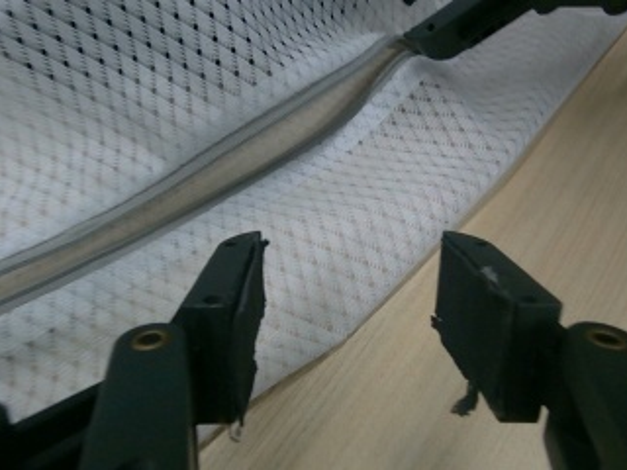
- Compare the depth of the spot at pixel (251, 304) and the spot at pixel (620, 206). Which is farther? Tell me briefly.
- The spot at pixel (620, 206) is the farther one.
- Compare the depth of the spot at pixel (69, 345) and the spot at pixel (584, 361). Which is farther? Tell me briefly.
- The spot at pixel (69, 345) is the farther one.
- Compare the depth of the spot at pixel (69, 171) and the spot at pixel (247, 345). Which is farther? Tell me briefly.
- The spot at pixel (69, 171) is the farther one.
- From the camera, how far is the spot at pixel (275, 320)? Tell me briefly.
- The camera is 14.4 cm from the spot at pixel (275, 320).
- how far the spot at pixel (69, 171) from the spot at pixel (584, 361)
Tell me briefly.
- Around 16.4 cm.
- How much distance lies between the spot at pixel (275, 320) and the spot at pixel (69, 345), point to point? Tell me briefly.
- Around 6.5 cm, point to point.
